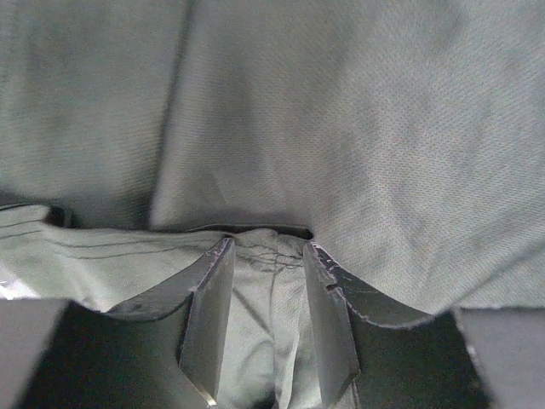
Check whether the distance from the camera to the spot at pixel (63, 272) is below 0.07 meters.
No

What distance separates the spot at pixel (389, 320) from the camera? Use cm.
It's 6.5 centimeters away.

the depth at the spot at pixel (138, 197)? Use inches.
Roughly 6.0 inches from the viewpoint.

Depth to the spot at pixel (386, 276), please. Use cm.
Its depth is about 16.7 centimeters.

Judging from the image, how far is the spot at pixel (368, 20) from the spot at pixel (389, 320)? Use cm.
It comes to 10.1 centimeters.

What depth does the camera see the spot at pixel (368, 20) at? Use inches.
4.5 inches or so.

